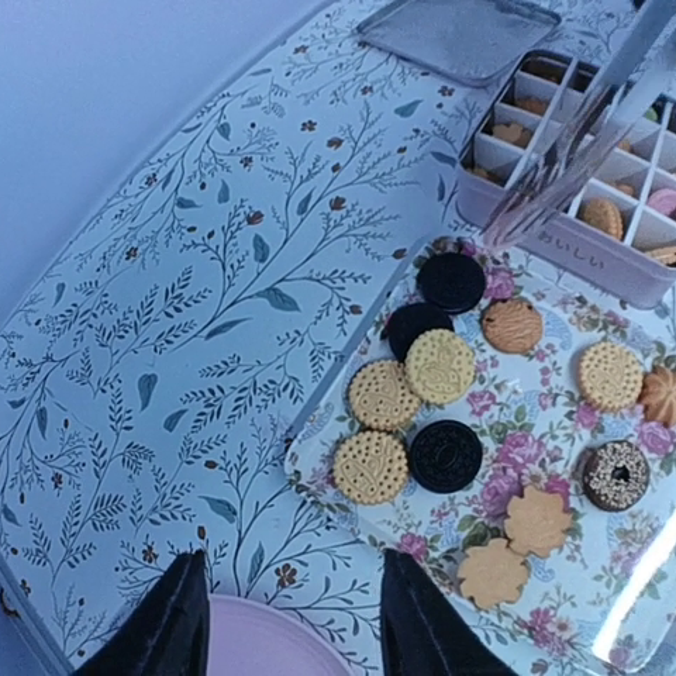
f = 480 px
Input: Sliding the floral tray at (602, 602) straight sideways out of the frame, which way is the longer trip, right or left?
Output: left
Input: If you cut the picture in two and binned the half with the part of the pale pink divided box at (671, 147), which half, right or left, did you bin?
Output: right
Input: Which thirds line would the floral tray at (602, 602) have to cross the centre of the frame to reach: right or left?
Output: left
